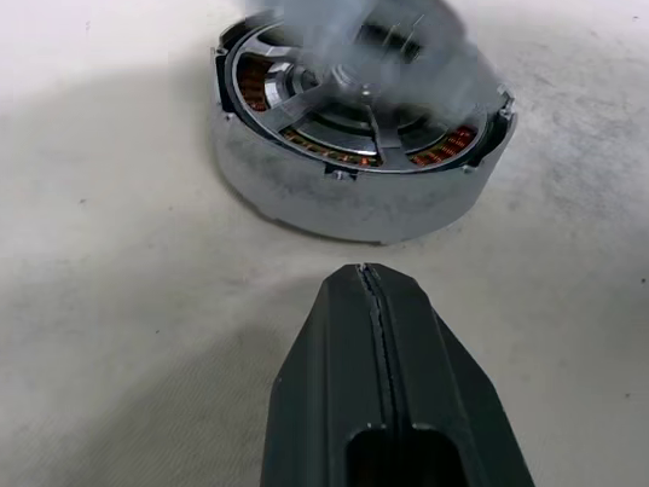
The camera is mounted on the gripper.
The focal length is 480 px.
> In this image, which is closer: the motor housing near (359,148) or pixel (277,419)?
pixel (277,419)
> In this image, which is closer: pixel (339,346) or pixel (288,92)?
pixel (339,346)
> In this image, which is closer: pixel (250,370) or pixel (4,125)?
pixel (250,370)
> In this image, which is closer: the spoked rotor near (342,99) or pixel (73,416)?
pixel (73,416)
